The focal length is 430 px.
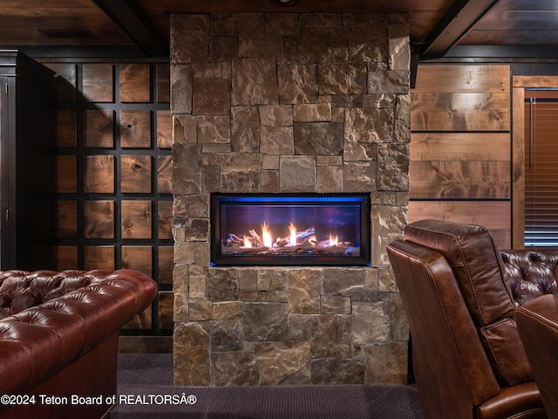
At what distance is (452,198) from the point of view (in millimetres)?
3271

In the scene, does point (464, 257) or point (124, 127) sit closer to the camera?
point (464, 257)

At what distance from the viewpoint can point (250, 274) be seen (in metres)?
2.69

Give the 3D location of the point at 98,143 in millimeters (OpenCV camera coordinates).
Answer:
(-1411, -513, 3328)

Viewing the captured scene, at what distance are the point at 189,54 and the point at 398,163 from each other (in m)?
1.48

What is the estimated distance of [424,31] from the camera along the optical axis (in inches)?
117

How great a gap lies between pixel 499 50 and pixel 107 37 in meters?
2.94

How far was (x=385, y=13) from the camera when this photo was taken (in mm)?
2678

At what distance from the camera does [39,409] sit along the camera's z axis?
57.7 inches

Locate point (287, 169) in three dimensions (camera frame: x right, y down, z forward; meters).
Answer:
(0.05, -0.25, 2.69)

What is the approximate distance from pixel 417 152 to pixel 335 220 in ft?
3.19

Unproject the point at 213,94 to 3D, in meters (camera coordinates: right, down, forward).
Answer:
(-0.41, -0.72, 2.68)

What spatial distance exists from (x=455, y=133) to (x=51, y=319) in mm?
2992

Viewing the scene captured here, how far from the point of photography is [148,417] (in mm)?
2291

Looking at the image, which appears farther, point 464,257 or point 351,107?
point 351,107

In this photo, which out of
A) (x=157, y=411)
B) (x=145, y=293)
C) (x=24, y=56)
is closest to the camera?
(x=145, y=293)

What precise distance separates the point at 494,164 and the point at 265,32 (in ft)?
6.54

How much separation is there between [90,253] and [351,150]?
2167 mm

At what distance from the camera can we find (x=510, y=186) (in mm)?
3291

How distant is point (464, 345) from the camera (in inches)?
52.5

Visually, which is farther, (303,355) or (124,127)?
(124,127)

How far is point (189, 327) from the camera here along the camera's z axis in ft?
8.84

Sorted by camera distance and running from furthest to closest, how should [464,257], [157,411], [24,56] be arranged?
[24,56], [157,411], [464,257]
